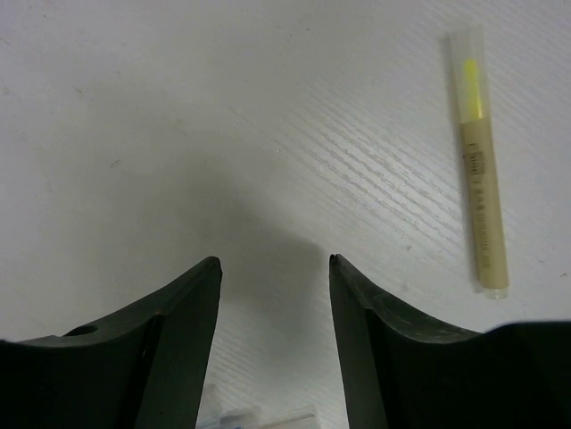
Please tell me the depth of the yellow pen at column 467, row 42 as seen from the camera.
It's 15 cm away.
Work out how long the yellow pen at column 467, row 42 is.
About 12 cm.
